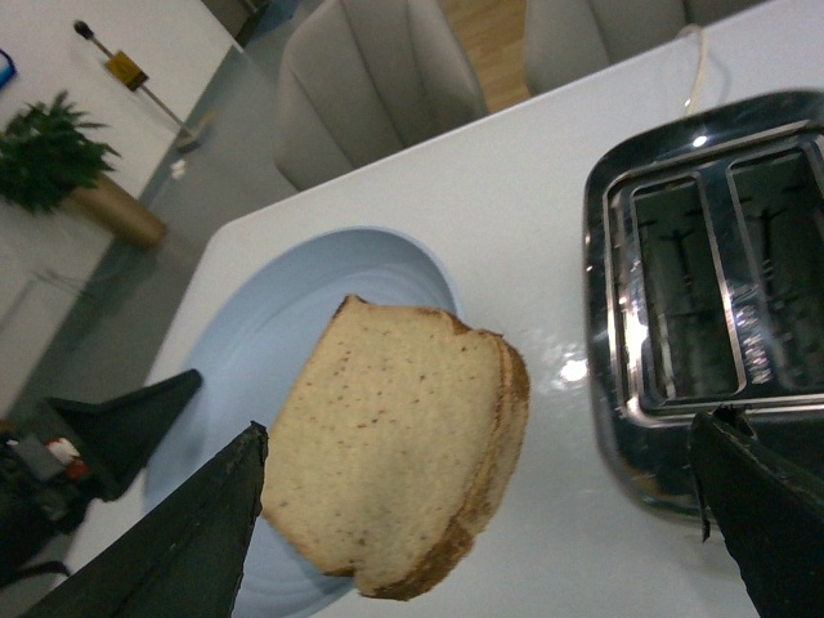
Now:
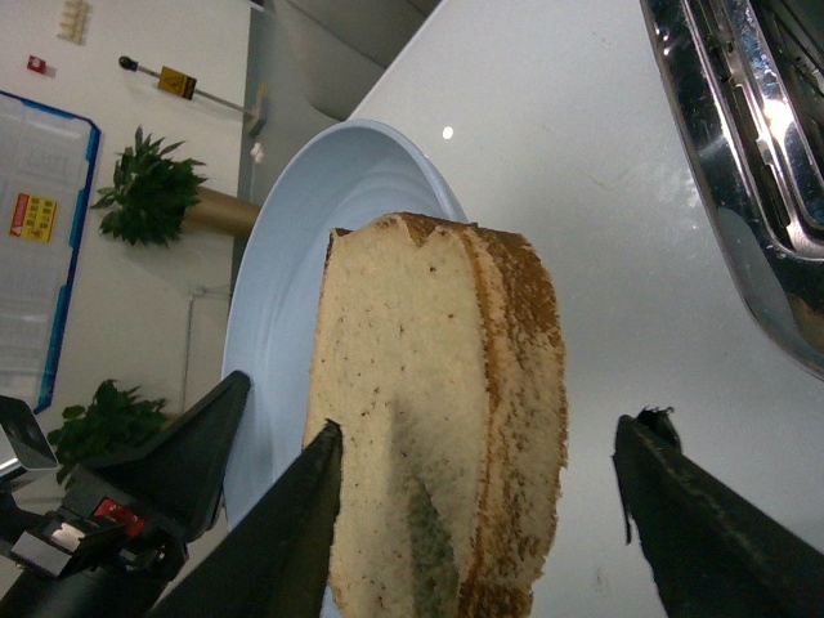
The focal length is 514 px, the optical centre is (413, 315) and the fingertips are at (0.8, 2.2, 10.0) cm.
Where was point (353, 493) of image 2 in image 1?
[332, 479]
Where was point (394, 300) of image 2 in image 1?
[419, 359]
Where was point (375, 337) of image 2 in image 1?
[387, 378]
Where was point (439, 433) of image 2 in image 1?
[443, 441]
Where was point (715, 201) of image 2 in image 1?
[595, 370]
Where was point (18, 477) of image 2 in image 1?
out of view
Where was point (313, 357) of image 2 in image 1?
[297, 379]
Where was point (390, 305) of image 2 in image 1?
[413, 361]
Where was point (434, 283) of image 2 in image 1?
[463, 357]
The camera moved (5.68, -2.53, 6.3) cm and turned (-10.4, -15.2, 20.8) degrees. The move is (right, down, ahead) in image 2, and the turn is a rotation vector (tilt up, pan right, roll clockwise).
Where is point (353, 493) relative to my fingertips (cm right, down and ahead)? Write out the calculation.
Match in image 1: (332, 479)
Lens distortion: small
Without the rotation = (332, 479) rotated by (10.4, 15.2, -20.8) degrees = (512, 376)
Disparity in x = 512 - 353 = 159 px
Pixels from centre = 512 - 413 = 99 px
Depth = (focal length · move right - pixels from centre · move ahead) / disparity = (514 · 5.68 - 99 · 6.3) / 159 = (2919.52 - 623.7) / 159 = 2295.82 / 159 = 14.4 cm
Right of the camera = (x - centre x) · depth / focal length = (353 - 413) · 14.4 / 514 = -1.7 cm
Down from the camera = (y - centre y) · depth / focal length = (493 - 315) · 14.4 / 514 = 5.0 cm
Offset = (right, down, depth) - fingertips = (-1.7, 5.0, 14.4) - (0.8, 2.2, 10.0) = (-2.5, 2.8, 4.4) cm
Between the fingers? no
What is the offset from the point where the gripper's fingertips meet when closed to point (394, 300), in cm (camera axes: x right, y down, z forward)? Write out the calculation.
Match in image 1: (419, 359)
Lens distortion: small
Without the rotation = (419, 359) rotated by (10.4, 15.2, -20.8) degrees = (555, 236)
Disparity in x = 555 - 394 = 161 px
Pixels from centre = 555 - 413 = 142 px
Depth = (focal length · move right - pixels from centre · move ahead) / disparity = (514 · 5.68 - 142 · 6.3) / 161 = (2919.52 - 894.6) / 161 = 2024.92 / 161 = 12.6 cm
Right of the camera = (x - centre x) · depth / focal length = (394 - 413) · 12.6 / 514 = -0.5 cm
Down from the camera = (y - centre y) · depth / focal length = (300 - 315) · 12.6 / 514 = -0.4 cm
Offset = (right, down, depth) - fingertips = (-0.5, -0.4, 12.6) - (0.8, 2.2, 10.0) = (-1.3, -2.6, 2.6) cm
Between the fingers? no
